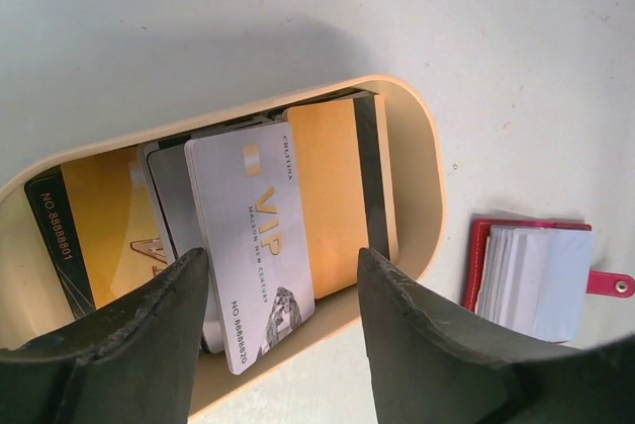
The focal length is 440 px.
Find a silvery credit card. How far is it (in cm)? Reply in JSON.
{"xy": [244, 174], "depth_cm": 15.5}
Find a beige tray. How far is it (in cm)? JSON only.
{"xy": [17, 306], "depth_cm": 14.7}
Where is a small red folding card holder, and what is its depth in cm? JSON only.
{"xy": [607, 284], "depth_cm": 38.0}
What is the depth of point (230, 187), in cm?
15.1
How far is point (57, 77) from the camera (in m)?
0.158
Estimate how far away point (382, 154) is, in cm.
20.3
